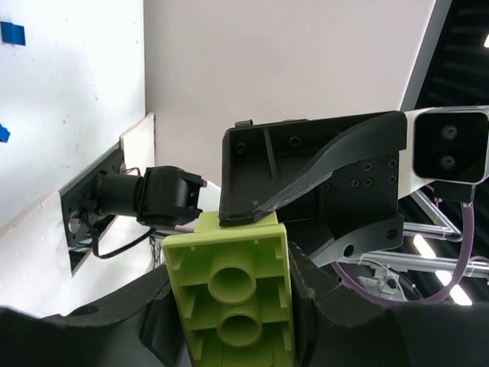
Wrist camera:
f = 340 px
Approaching the yellow-green plastic brick at (229,276) to sweep it over to the tiny blue lego at (12,32): come at it from the left or right, in camera terms?
Right.

Shifting my gaze from the tiny blue lego at (12,32) to the yellow-green plastic brick at (229,276) in this shot, do my eyes move right or left?
Right.

Moving straight at a fixed speed, which of the yellow-green plastic brick at (229,276) or the tiny blue lego at (12,32) would take the camera more seconds to touch?
The tiny blue lego.

With two side-by-side cameras at this spot, which would have the smaller pixel offset between views: the tiny blue lego at (12,32) or the yellow-green plastic brick at (229,276)?
The tiny blue lego.

